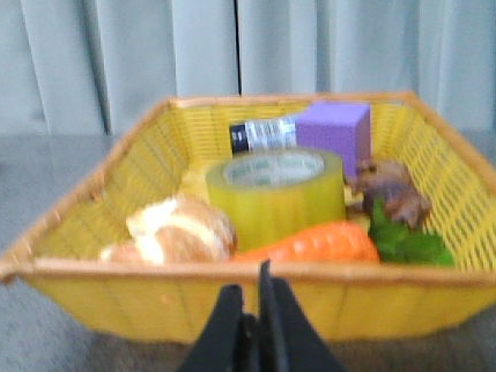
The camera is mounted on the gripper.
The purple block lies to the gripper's right.
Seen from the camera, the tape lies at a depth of 16 inches.
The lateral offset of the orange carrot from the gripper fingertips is 2 inches right.
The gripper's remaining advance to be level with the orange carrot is 9 inches.
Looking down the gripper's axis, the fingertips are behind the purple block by 17 inches.
